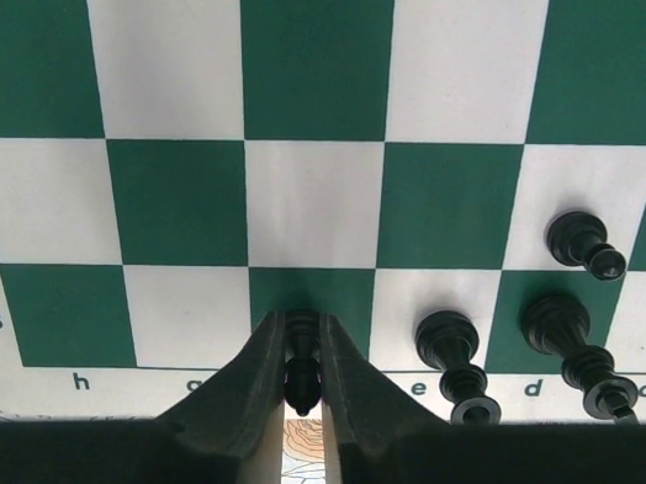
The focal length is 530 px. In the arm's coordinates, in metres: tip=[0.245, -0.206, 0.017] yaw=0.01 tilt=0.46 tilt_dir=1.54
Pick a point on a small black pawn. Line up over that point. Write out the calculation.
Small black pawn: at (577, 234)
Going straight down, the gripper lands at: (305, 303)
Gap right in the picture ≈ 0.074 m
Gap up in the picture ≈ 0.025 m
Picture right, in the arm's axes = (cos(yaw), sin(yaw)) = (cos(0.01), sin(0.01)) = (1.000, 0.010)
Picture up, in the arm's axes = (-sin(yaw), cos(yaw)) = (-0.010, 1.000)
Move = gap right * picture right + gap up * picture up = 0.074 * (1.000, 0.010) + 0.025 * (-0.010, 1.000) = (0.074, 0.026) m
Goal = tip + move = (0.245, -0.206) + (0.074, 0.026) = (0.319, -0.180) m
Length of the move = sqrt(0.074^2 + 0.026^2) = 0.078 m
Lined up before moving (within 0.02 m)? 0.078 >= 0.02, so no
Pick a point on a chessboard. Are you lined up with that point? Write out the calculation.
Chessboard: at (221, 141)
Going straight down, the gripper lands at: (305, 303)
Gap right in the picture ≈ -0.022 m
Gap up in the picture ≈ 0.048 m
Picture right, in the arm's axes = (cos(yaw), sin(yaw)) = (cos(0.01), sin(0.01)) = (1.000, 0.010)
Picture up, in the arm's axes = (-sin(yaw), cos(yaw)) = (-0.010, 1.000)
Move = gap right * picture right + gap up * picture up = -0.022 * (1.000, 0.010) + 0.048 * (-0.010, 1.000) = (-0.022, 0.048) m
Goal = tip + move = (0.245, -0.206) + (-0.022, 0.048) = (0.223, -0.158) m
Length of the move = sqrt((-0.022)^2 + 0.048^2) = 0.053 m
Lined up (within 0.02 m)? 0.053 >= 0.02, so no
